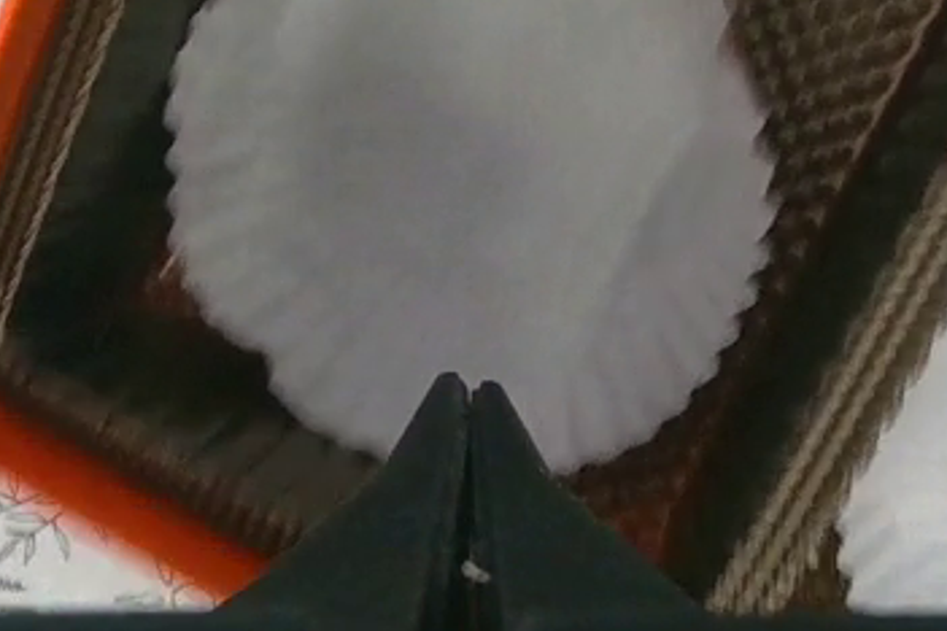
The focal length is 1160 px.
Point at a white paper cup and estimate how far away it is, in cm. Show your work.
Pixel: (473, 192)
Edges: (173, 84), (756, 145)
Size in pixels = sqrt((756 - 173)^2 + (145 - 84)^2) = 586 px
Actual size ≈ 8.7 cm
Depth = focal length * actual size / size in pixels = 1160 * 8.7 / 586 = 17.2 cm
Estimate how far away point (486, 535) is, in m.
0.095
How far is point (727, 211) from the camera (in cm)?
17.5
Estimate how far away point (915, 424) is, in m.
0.172
